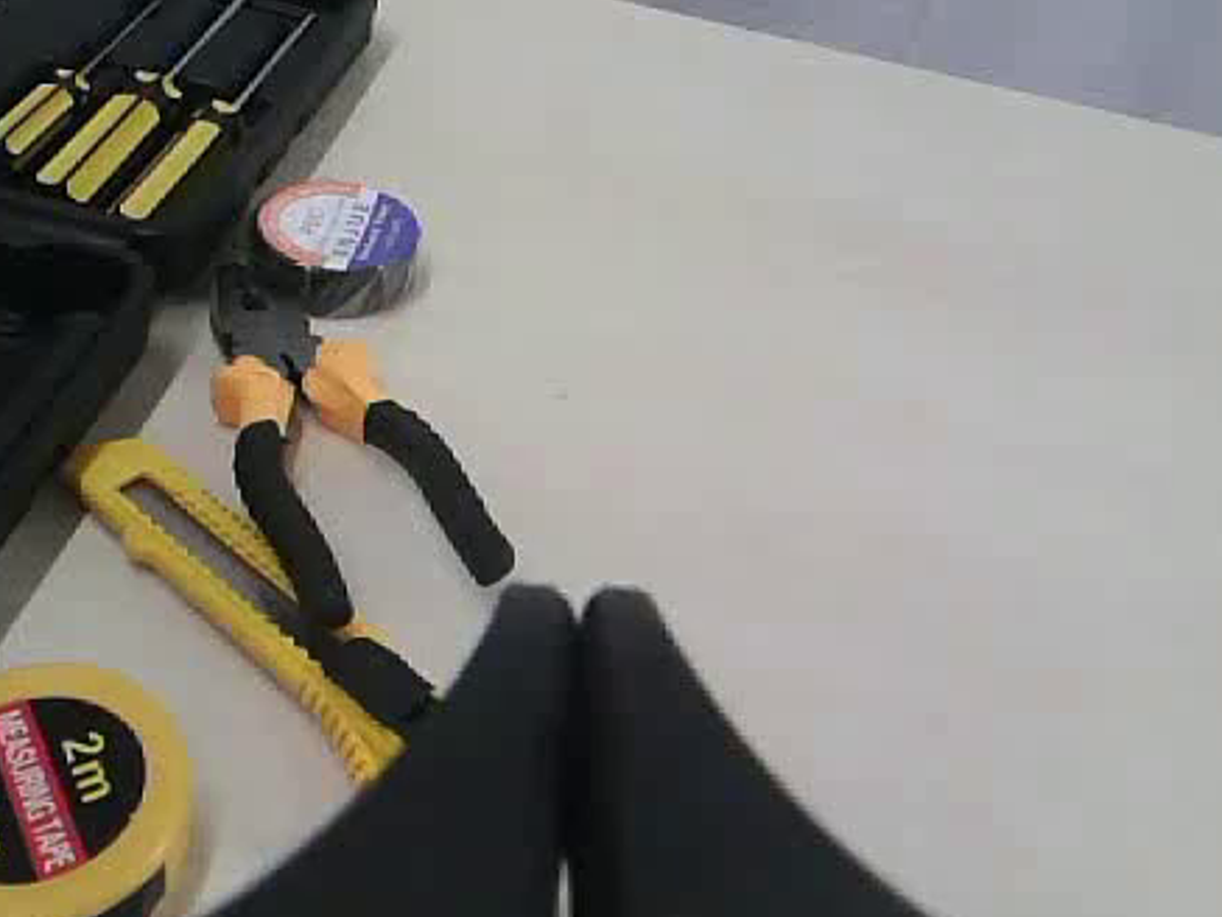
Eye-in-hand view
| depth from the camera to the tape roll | 42.7 cm |
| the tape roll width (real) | 5.1 cm |
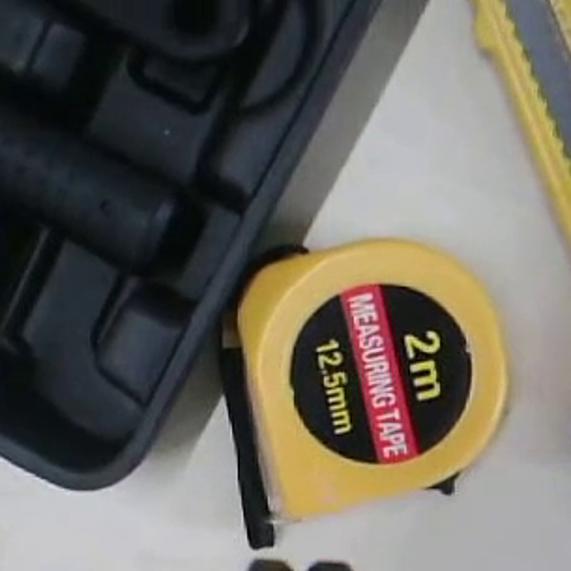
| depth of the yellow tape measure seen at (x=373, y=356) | 20.8 cm |
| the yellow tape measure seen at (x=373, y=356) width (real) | 6.5 cm |
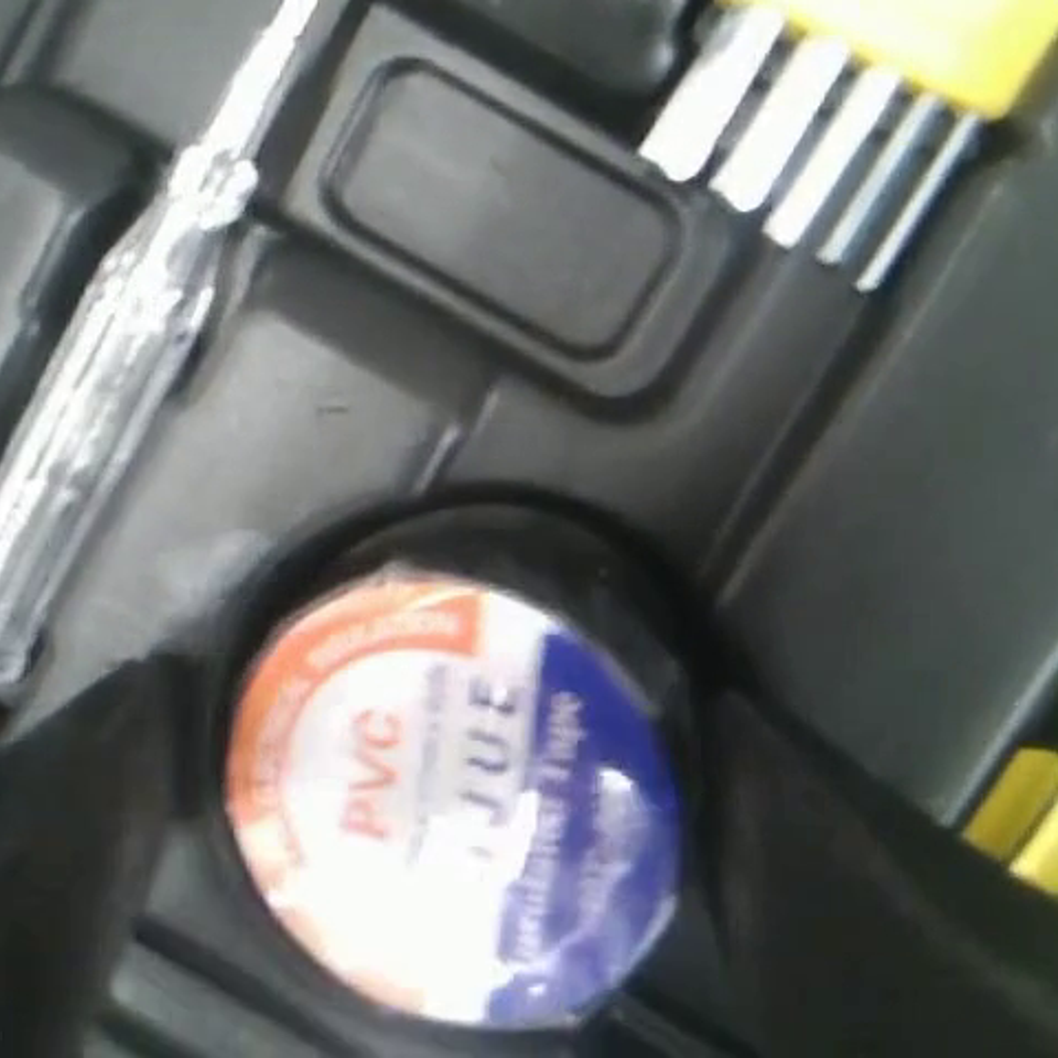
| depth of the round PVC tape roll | 10.8 cm |
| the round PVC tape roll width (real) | 4.5 cm |
